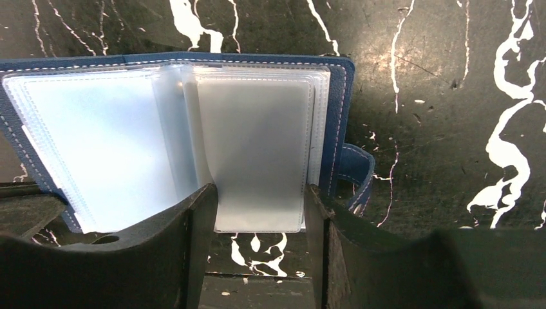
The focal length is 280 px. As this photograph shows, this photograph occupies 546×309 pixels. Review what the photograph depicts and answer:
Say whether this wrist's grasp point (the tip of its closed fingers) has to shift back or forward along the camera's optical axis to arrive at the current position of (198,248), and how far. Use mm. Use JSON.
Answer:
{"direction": "back", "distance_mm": 42}

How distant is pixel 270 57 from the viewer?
114 mm

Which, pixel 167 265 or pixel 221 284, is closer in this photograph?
pixel 167 265

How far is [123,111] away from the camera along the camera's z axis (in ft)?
0.406

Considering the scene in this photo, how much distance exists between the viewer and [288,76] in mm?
116

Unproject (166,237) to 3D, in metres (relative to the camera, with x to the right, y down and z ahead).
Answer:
(-0.030, 0.023, 0.078)

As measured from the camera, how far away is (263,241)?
0.187 m

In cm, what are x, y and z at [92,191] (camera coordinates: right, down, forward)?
(-9.6, 1.8, 14.7)

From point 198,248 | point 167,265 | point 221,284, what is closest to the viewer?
point 167,265

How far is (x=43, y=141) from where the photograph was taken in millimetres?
128

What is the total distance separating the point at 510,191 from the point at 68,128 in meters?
0.222

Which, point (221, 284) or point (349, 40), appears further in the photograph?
point (221, 284)

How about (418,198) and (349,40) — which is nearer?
(349,40)

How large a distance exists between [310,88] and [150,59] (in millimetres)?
67

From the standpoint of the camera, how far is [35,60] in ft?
0.367

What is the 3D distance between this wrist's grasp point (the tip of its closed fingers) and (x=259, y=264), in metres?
0.079

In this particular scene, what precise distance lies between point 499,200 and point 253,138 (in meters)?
0.137

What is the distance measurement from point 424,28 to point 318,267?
10.2 centimetres

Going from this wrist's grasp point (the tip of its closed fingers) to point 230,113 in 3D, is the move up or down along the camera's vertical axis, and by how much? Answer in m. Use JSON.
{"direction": "up", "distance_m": 0.037}

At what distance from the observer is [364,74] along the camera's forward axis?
0.123 meters

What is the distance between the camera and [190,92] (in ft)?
0.401

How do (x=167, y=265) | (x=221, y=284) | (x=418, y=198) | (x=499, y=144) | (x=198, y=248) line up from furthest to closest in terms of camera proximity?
(x=221, y=284) → (x=418, y=198) → (x=499, y=144) → (x=198, y=248) → (x=167, y=265)

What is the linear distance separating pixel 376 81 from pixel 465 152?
6.0cm

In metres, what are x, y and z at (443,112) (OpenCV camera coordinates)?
(0.078, -0.021, 0.127)

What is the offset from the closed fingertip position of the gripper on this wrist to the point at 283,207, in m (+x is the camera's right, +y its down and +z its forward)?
(0.013, 0.010, 0.007)

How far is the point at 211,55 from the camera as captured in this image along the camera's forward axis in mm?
116
